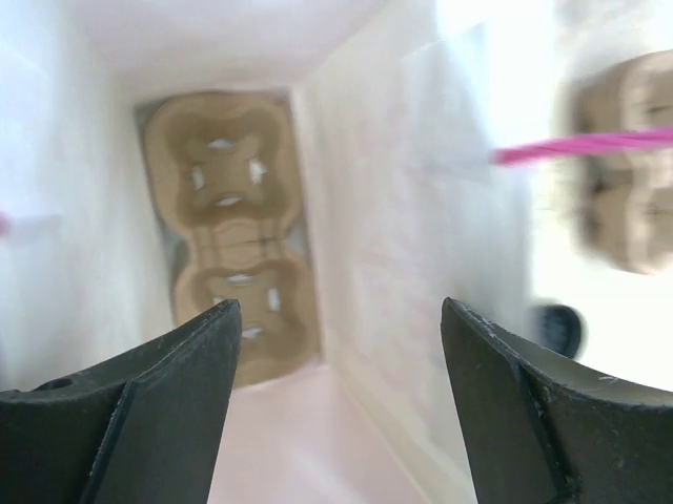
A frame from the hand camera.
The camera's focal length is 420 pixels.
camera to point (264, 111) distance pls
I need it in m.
Its depth is about 0.303 m.
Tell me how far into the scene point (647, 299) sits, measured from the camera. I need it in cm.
52.8 cm or so.
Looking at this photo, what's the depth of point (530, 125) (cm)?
Approximately 43.0 cm.
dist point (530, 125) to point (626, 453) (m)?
Straight line: 0.439 m.
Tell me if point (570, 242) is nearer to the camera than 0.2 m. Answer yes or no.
no
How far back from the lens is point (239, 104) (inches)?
Around 11.6 in.
